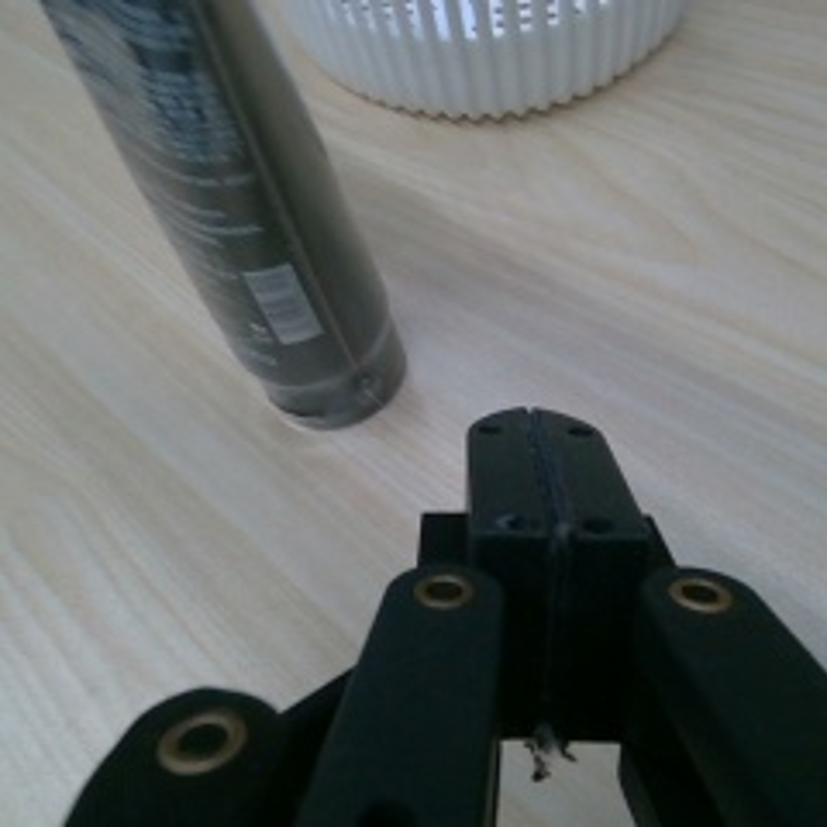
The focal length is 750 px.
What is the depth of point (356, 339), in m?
0.17
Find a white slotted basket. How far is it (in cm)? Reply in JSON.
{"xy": [463, 60], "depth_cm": 21.7}
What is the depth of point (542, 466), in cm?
9.3
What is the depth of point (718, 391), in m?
0.18
